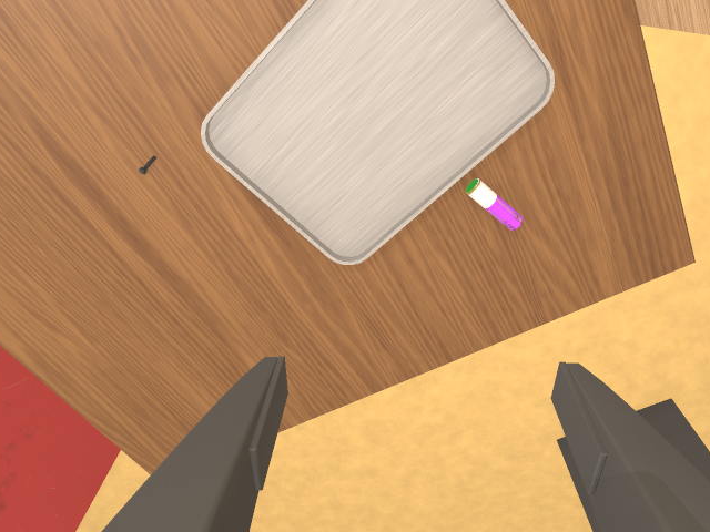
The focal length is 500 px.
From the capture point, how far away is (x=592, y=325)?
1534 millimetres

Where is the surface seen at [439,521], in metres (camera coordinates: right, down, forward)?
(0.353, 1.055, 2.037)

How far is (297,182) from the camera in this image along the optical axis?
382 millimetres

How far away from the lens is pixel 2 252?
1.397 ft

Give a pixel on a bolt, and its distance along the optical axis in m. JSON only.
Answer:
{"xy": [146, 165], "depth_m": 0.381}

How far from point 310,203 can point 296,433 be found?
5.140ft

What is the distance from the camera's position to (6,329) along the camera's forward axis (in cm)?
46.4

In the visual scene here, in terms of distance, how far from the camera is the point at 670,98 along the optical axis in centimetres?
118.8

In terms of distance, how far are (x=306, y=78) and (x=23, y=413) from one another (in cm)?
50.9

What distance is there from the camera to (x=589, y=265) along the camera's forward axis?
0.410 metres

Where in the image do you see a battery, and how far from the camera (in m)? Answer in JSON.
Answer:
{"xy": [494, 204], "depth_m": 0.372}

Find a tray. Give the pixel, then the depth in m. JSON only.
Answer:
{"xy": [375, 112], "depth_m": 0.354}

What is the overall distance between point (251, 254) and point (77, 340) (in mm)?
184

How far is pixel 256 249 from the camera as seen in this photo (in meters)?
0.415

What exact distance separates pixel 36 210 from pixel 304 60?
0.784 feet

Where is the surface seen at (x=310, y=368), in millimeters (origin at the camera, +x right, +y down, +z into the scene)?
(-41, 96, 475)

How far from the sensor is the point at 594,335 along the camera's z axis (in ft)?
5.093
